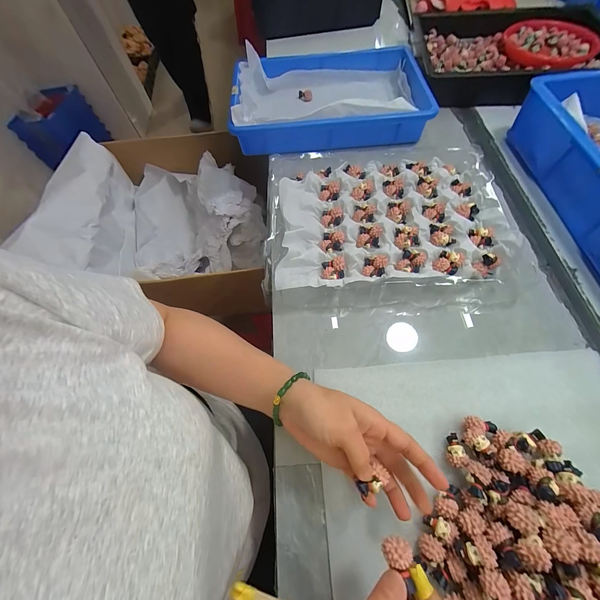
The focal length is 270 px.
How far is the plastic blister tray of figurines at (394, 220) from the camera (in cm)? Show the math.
Endpoints: (265, 243), (523, 240)
Real size ~ 38.5 cm
Size in the image = sqrt((523 - 265)**2 + (243 - 240)**2) = 258 px
Depth = focal length * real size / size in the image = 270 * 38.5 / 258 = 40.3 cm
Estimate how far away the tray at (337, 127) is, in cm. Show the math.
Endpoints: (228, 122), (437, 103)
Real size ~ 42.3 cm
Size in the image = sqrt((437 - 228)**2 + (122 - 103)**2) = 210 px
Depth = focal length * real size / size in the image = 270 * 42.3 / 210 = 54.4 cm
